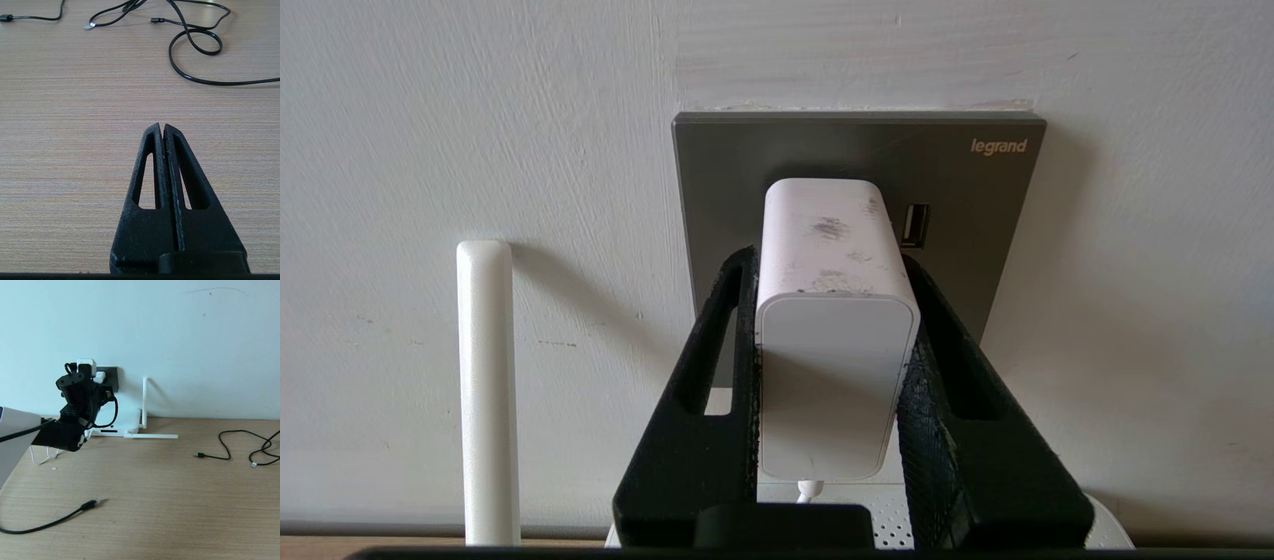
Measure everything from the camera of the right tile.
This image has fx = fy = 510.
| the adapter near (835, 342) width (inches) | 1.2 |
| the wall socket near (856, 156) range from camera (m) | 0.122 |
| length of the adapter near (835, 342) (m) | 0.074 |
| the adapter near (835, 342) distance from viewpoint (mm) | 98 |
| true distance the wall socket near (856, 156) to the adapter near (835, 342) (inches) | 1.9 |
